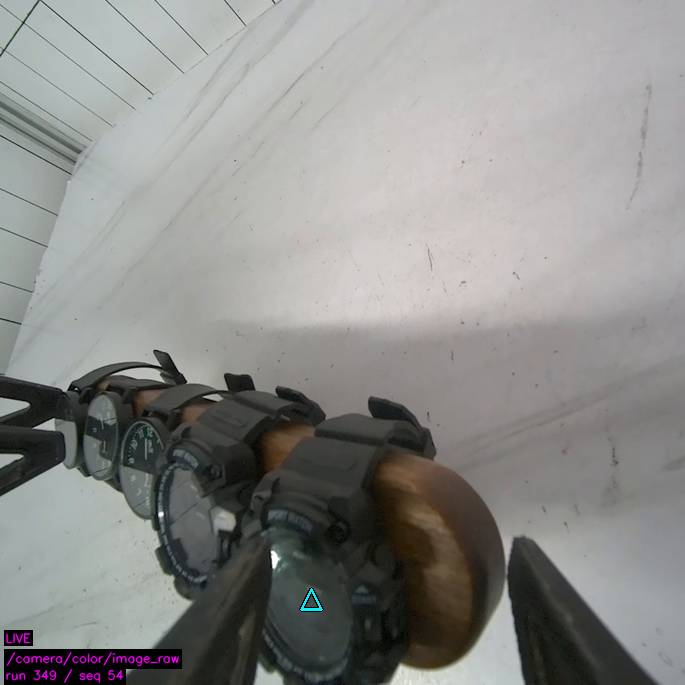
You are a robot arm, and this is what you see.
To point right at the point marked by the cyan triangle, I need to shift 0.8 inches to the left and 0.3 inches down.
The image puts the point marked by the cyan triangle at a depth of 3.8 inches.
